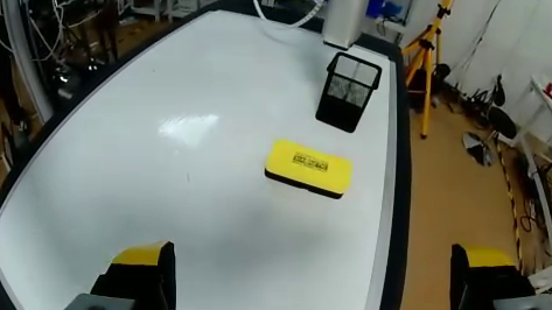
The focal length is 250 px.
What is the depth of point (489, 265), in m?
0.062
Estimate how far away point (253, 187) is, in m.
0.305
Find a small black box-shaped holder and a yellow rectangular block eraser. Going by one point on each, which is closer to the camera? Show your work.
Small black box-shaped holder: pixel (351, 82), depth ≈ 34.6 cm
Yellow rectangular block eraser: pixel (295, 164), depth ≈ 31.0 cm
Comparison: 31.0 < 34.6
Closer: yellow rectangular block eraser
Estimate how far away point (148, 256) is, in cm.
6.7
